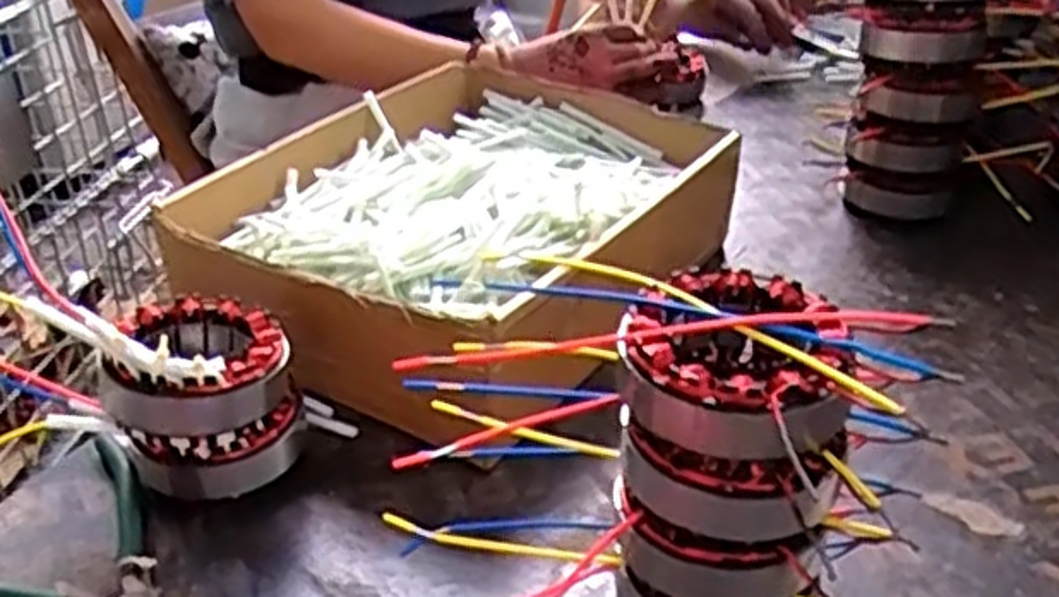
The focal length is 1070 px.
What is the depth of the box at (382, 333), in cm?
70.0
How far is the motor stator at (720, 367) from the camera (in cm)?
40.8
